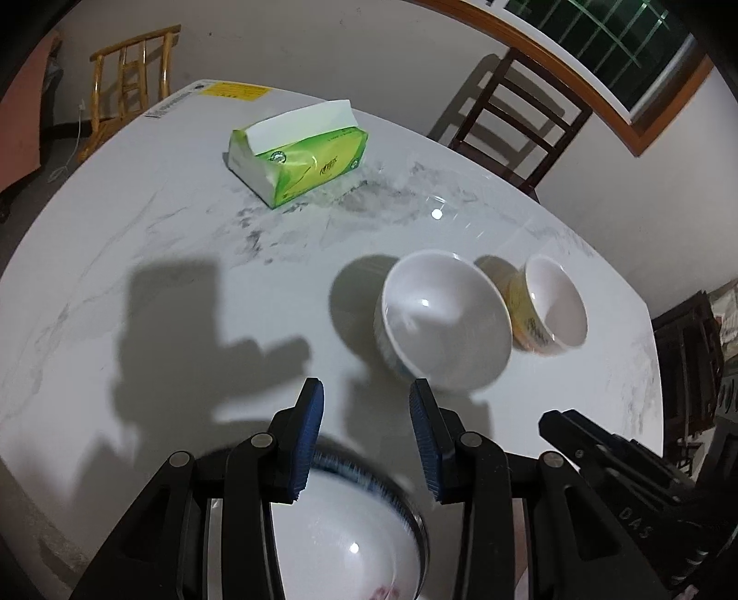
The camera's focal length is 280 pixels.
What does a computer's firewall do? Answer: It monitors network traffic and blocks connections that aren't allowed.
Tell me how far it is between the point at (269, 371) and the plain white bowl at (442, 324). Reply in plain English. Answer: Looks like 6.4 in.
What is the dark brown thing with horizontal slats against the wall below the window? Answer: It is a chair.
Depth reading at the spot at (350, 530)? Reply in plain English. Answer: About 6.4 in from the camera.
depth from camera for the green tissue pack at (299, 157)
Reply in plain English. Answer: It's roughly 9.4 in from the lens.
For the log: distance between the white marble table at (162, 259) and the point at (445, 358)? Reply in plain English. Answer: They're about 11.2 in apart.
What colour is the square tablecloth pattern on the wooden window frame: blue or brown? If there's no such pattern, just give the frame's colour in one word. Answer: Brown
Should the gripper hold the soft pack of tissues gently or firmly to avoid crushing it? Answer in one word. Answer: Gently
